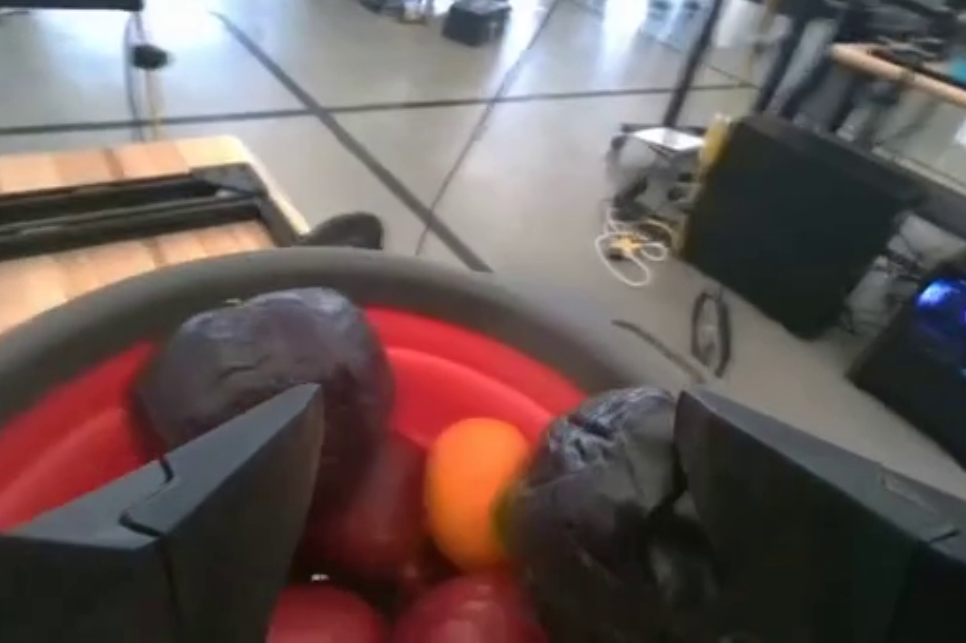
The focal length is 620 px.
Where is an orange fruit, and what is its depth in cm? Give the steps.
Location: (482, 449)
Edge pixels: (454, 562), (485, 418)
Size in the image = sqrt((485 - 454)^2 + (562 - 418)^2) = 147 px
Actual size: about 3.8 cm
Depth = focal length * actual size / size in the image = 620 * 3.8 / 147 = 16.0 cm
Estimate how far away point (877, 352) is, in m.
1.977
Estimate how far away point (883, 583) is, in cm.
6.2
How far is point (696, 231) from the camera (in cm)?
237.7
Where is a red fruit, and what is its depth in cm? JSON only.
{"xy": [472, 611], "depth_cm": 14.1}
